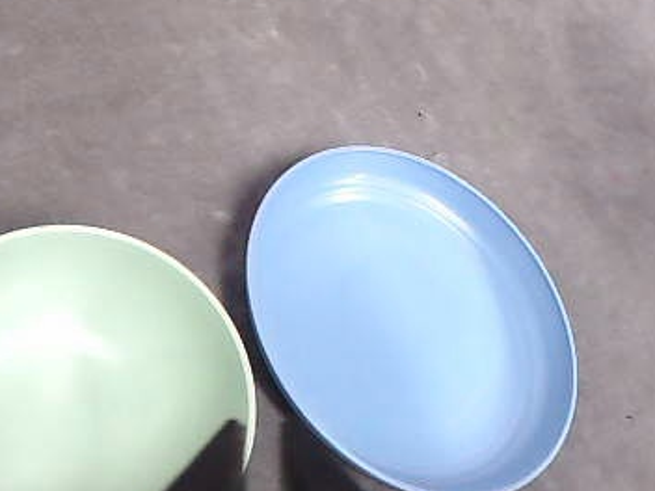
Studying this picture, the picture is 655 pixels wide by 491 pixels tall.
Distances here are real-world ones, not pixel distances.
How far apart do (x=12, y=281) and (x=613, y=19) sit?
59.0cm

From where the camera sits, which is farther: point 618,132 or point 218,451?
point 618,132

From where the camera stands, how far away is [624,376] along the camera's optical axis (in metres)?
0.534

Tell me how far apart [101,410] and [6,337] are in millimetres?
51

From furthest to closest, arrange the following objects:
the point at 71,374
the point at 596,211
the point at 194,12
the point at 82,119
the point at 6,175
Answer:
the point at 596,211, the point at 194,12, the point at 82,119, the point at 6,175, the point at 71,374

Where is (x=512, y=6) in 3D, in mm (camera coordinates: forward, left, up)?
(682, -146, 190)

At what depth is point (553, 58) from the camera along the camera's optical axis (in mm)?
673

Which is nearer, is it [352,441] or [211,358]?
[211,358]

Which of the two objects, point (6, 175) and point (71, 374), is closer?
point (71, 374)

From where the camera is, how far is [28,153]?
407mm

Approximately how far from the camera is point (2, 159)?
39.9cm

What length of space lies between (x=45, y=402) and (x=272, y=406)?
107 mm

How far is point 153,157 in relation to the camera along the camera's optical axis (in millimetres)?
442

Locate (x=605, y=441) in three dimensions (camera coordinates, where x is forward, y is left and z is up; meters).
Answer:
(0.498, -0.158, -0.112)

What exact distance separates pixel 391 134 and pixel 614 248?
0.177 m

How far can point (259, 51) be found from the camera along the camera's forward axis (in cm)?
52.1

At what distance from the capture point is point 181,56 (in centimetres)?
48.8

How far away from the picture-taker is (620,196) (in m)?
0.624

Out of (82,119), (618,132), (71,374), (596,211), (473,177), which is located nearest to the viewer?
(71,374)

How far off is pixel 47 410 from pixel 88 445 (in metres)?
0.023

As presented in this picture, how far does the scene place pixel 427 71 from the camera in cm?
59.1

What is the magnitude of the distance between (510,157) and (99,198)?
0.974ft

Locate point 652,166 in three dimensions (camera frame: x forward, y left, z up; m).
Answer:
(0.662, -0.245, 0.060)
